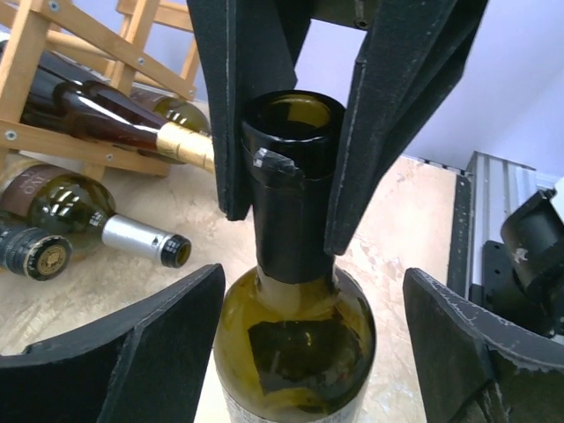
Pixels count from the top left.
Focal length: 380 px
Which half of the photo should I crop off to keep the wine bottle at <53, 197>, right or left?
right
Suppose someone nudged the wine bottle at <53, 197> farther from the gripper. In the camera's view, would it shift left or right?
left
